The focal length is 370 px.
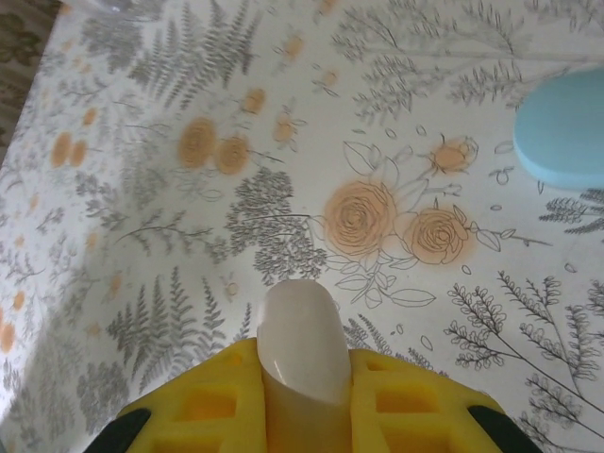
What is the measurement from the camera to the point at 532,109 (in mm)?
137

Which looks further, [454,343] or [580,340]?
[454,343]

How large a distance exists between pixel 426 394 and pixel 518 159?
130mm

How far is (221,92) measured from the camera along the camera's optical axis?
271 millimetres

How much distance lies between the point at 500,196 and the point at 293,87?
0.464ft

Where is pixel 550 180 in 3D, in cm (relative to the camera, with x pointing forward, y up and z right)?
(13.9, 1.7, 9.4)

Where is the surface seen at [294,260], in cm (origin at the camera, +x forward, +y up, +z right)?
(20.9, -1.9, -0.6)

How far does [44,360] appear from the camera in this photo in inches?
13.00

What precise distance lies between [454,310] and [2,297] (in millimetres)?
467

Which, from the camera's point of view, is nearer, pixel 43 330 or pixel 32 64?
pixel 43 330

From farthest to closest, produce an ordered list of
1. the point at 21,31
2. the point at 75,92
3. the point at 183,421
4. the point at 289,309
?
the point at 21,31, the point at 75,92, the point at 289,309, the point at 183,421

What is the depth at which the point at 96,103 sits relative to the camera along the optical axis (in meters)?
0.37

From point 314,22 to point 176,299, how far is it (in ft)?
0.68

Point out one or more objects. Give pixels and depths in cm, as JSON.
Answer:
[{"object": "white charging case", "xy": [301, 332], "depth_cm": 7.7}]

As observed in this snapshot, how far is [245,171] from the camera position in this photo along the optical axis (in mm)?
242

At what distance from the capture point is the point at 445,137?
0.18 metres

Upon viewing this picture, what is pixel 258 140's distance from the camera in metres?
0.24

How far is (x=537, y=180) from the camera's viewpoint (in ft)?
0.50
